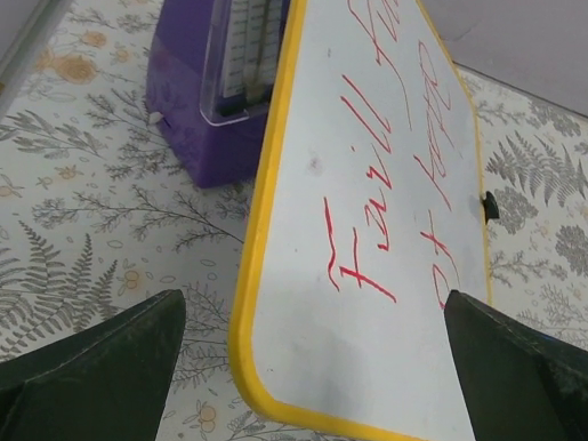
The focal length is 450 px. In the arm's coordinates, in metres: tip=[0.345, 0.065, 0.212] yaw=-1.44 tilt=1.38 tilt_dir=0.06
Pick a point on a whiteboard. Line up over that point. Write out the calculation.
Whiteboard: pixel (365, 229)
Going straight down, the gripper lands at: (301, 316)
Offset right in the image ~ 0.039 m
Offset up in the image ~ 0.056 m
Image right, in the arm's axes = (cos(yaw), sin(yaw)) = (cos(-1.44), sin(-1.44)) = (0.130, -0.991)
Image up, in the arm's axes = (-sin(yaw), cos(yaw)) = (0.991, 0.130)
Move = offset right * image right + offset up * image up = 0.039 * (0.130, -0.991) + 0.056 * (0.991, 0.130) = (0.061, -0.031) m
Goal = tip + move = (0.345, 0.065) + (0.061, -0.031) = (0.406, 0.034) m
Distance to move = sqrt(0.061**2 + (-0.031)**2) = 0.068 m
Lined up before the move (within 0.02 m)? 0.068 >= 0.02, so no
